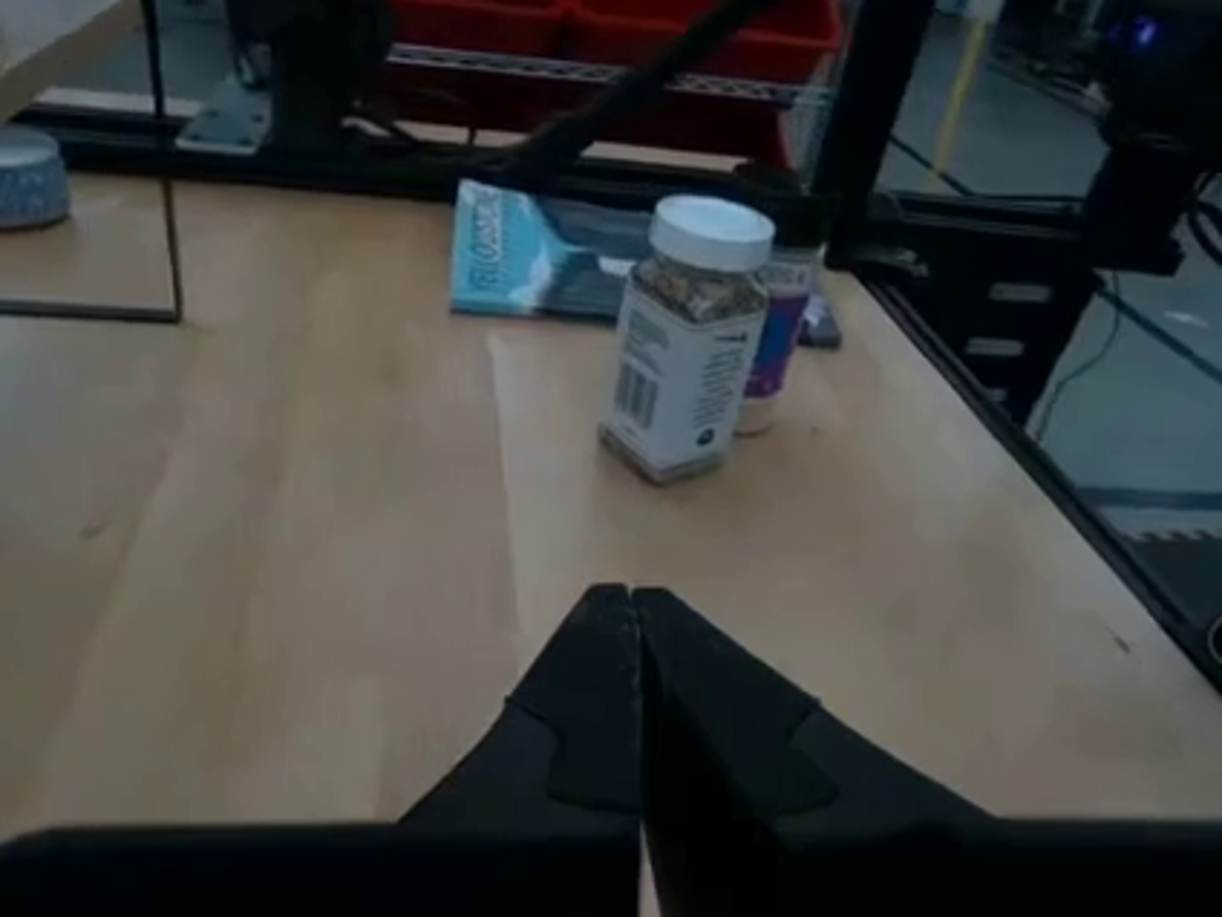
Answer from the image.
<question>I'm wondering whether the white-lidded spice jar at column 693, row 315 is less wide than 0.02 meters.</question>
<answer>no</answer>
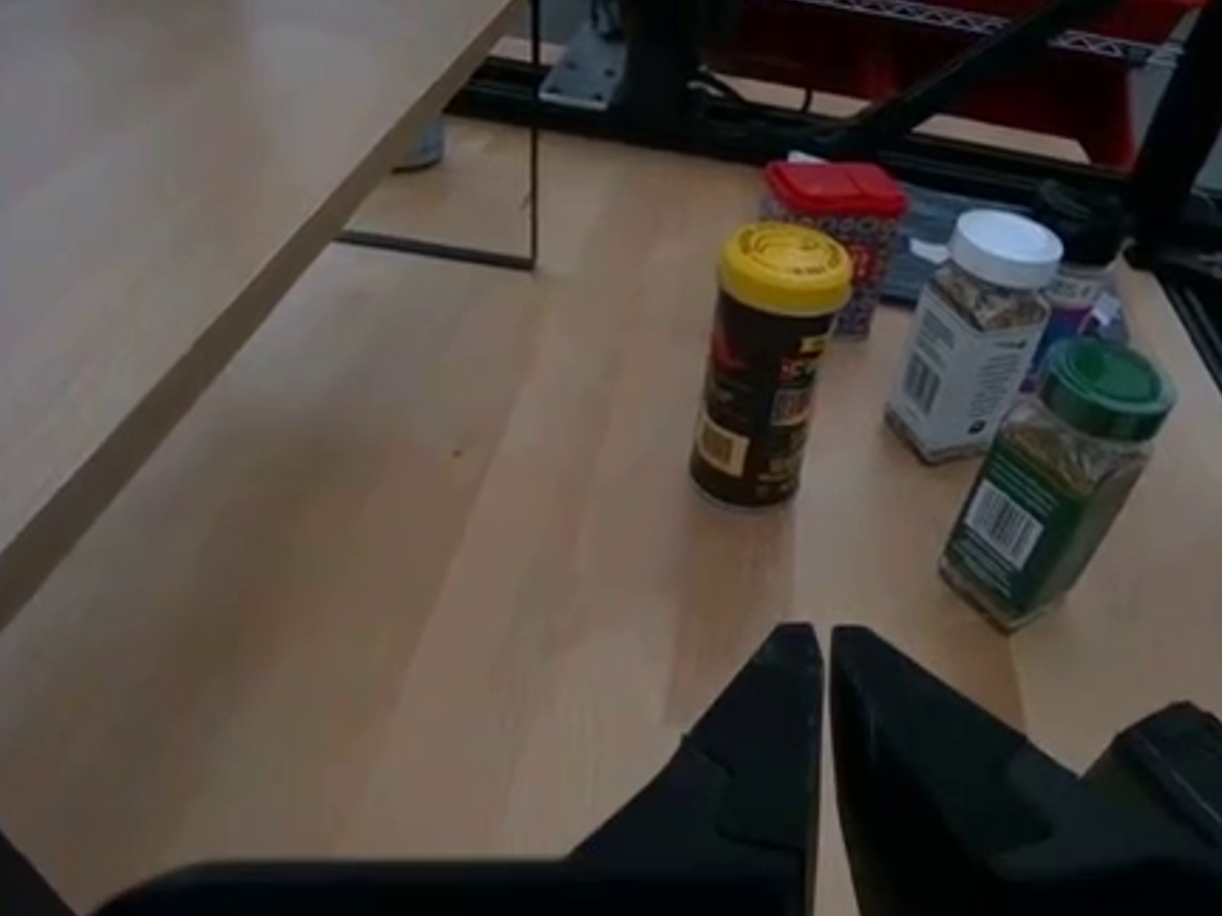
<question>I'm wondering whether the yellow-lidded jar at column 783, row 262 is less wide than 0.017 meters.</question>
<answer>no</answer>
